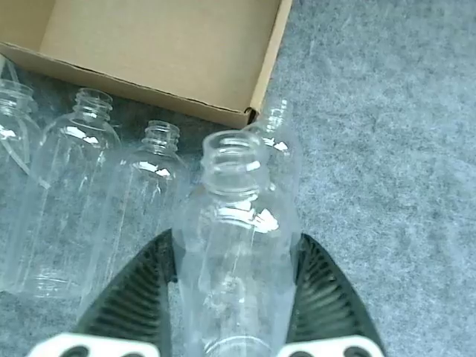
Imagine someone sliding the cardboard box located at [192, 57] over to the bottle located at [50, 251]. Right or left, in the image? left
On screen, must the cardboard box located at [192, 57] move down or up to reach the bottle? down
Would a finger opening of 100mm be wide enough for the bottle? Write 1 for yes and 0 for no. 1
